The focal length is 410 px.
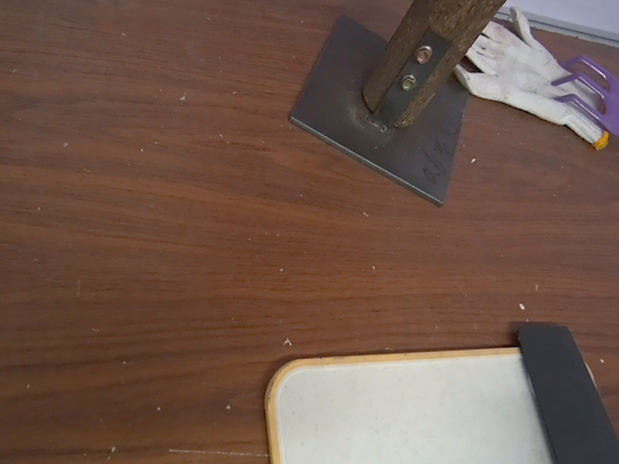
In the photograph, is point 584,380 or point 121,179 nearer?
point 121,179

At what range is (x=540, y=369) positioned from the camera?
309 mm

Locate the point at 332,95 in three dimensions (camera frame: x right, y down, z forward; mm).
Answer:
(16, -103, 357)

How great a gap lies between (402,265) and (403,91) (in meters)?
0.123

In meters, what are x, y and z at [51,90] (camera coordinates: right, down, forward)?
(-0.177, -0.090, 0.275)

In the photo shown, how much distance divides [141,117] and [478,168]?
0.936 feet

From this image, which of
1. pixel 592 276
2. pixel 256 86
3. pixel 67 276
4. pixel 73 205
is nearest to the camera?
pixel 67 276

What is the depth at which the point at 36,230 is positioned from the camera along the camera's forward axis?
9.01 inches

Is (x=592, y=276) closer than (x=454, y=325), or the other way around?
(x=454, y=325)

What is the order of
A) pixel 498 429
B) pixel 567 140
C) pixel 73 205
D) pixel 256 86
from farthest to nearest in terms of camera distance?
pixel 567 140 → pixel 256 86 → pixel 498 429 → pixel 73 205

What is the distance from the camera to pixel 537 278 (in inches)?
13.99

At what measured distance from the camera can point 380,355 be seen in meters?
0.269

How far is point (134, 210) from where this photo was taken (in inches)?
10.08

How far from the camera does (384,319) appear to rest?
28.5 cm

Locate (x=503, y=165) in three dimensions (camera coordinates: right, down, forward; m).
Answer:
(0.172, -0.054, 0.403)

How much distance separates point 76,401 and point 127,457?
3.9cm

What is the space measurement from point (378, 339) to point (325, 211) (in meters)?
0.093

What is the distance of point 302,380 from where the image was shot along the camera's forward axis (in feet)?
0.795

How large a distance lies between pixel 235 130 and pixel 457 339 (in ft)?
0.704

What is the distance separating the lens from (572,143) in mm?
456

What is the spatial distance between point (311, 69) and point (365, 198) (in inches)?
4.64

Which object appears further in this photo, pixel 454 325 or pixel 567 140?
pixel 567 140

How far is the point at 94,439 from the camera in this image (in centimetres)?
19.2
